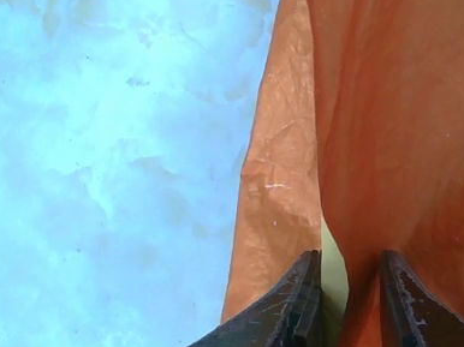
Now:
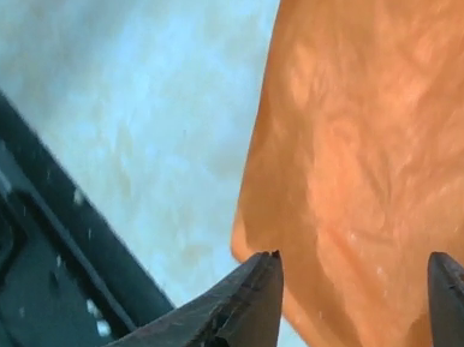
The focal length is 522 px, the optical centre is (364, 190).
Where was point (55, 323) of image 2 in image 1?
out of view
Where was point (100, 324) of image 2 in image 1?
out of view
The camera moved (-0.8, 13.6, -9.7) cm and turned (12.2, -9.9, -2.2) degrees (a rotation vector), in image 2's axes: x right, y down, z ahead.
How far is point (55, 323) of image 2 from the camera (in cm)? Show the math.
Same point in image 1: out of view, so can't triangulate
Estimated depth ≈ 32.5 cm
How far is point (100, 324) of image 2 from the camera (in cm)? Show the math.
Same point in image 1: out of view, so can't triangulate
Estimated depth ≈ 31.0 cm
